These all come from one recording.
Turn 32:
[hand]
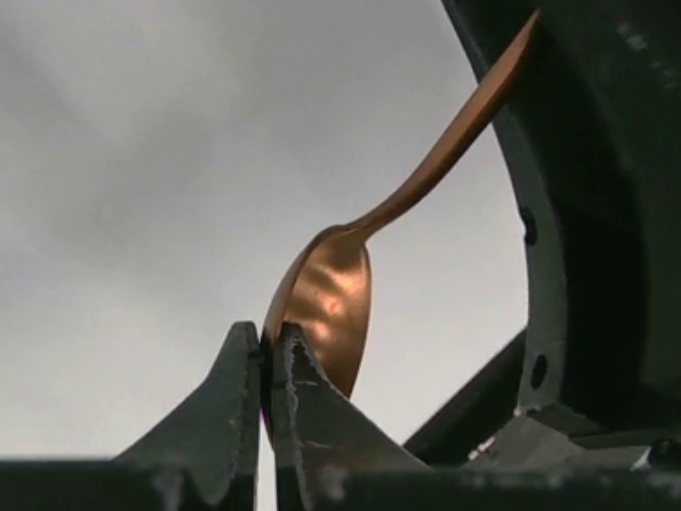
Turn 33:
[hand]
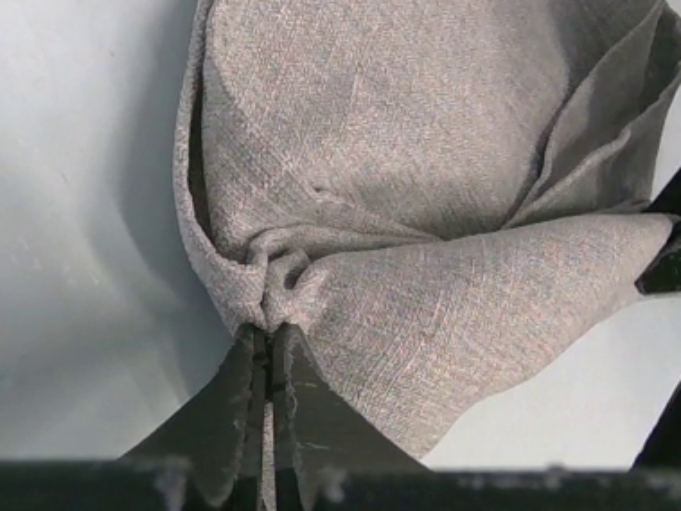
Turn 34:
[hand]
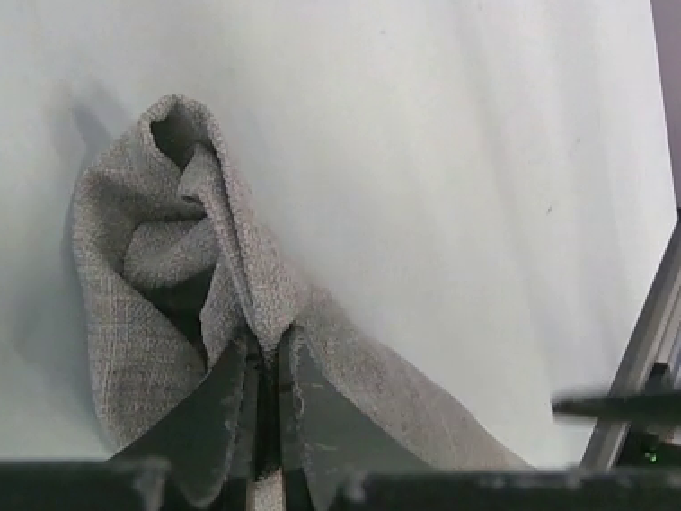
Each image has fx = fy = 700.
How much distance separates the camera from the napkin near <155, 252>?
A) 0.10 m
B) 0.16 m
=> B
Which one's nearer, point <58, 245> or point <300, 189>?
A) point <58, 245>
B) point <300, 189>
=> A
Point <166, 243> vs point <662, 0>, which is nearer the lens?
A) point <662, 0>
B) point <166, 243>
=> B
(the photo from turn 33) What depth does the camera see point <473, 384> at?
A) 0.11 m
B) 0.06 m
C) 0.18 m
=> C
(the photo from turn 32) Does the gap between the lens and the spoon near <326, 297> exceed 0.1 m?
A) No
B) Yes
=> B
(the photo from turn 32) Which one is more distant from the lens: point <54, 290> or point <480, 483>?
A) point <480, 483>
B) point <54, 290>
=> B
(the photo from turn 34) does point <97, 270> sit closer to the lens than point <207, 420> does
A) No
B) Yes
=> A
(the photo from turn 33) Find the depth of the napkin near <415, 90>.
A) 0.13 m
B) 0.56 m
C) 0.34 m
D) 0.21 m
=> D
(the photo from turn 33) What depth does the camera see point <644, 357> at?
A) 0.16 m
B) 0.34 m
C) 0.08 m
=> B
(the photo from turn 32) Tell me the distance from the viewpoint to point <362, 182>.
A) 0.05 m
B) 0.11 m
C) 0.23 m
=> C
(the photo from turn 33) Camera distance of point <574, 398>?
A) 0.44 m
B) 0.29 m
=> B
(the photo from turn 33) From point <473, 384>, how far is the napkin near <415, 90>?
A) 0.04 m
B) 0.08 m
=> B
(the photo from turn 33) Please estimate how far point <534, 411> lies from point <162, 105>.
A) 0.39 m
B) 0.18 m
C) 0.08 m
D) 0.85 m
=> B
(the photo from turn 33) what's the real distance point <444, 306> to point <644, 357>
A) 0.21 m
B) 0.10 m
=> A
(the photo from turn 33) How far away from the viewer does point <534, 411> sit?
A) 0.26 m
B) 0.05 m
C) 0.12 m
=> A
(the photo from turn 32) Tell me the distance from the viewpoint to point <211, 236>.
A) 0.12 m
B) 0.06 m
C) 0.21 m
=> C
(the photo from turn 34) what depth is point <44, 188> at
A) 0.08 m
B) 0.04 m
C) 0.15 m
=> C
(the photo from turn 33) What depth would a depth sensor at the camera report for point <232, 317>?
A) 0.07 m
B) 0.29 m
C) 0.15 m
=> C
